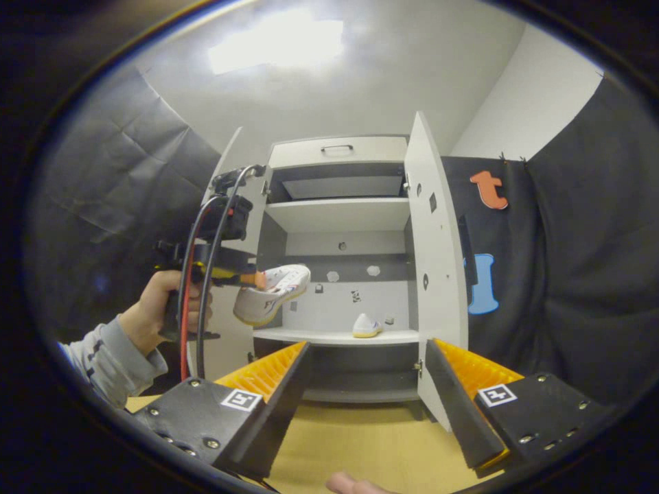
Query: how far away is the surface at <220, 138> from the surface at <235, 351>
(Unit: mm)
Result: 2549 mm
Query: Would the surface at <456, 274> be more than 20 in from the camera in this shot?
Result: no
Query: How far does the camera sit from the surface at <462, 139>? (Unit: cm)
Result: 183.5 cm
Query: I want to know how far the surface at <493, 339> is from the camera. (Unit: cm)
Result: 72.6 cm
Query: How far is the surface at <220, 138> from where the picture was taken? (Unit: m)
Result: 2.034 m
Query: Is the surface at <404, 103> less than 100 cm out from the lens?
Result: no
